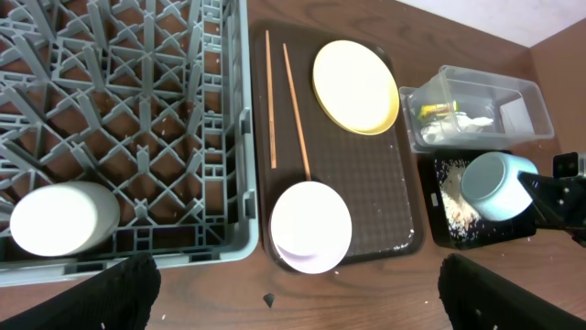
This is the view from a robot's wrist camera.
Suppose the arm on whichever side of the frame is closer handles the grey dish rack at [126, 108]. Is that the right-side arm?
no
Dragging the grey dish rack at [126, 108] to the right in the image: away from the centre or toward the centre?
toward the centre
